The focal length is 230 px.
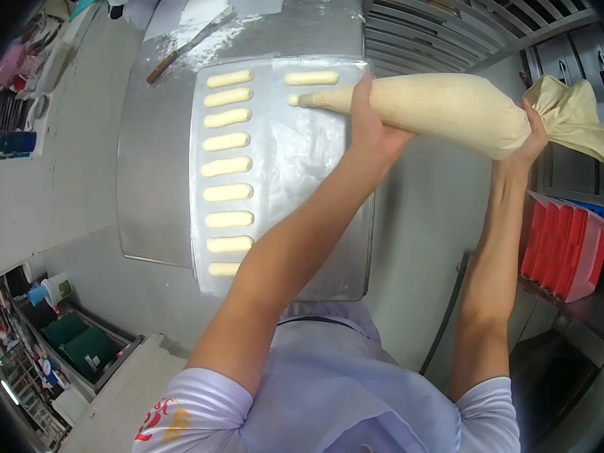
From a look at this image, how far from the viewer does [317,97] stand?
1.150 ft

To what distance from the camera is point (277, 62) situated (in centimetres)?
34.2

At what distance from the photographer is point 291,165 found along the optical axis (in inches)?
15.13

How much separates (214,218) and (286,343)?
24.8 cm

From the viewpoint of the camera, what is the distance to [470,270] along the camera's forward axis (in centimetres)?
29.1

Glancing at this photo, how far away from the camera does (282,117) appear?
0.367 metres

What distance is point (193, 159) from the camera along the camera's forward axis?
38.1 cm

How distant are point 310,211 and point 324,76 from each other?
25.2 centimetres

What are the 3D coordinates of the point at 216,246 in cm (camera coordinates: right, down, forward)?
(-15.9, 3.7, 41.2)

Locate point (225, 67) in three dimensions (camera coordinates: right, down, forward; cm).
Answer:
(-14.8, -30.0, 34.7)

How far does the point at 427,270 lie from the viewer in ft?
3.872

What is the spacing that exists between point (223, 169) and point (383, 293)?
1295 millimetres

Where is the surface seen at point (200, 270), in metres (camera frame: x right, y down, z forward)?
(-0.202, 0.087, 0.426)

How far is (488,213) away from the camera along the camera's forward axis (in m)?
0.265

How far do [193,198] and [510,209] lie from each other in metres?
0.515

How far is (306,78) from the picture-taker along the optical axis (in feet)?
1.122

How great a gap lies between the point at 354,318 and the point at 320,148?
401 millimetres

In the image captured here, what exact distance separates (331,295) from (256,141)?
0.314 meters
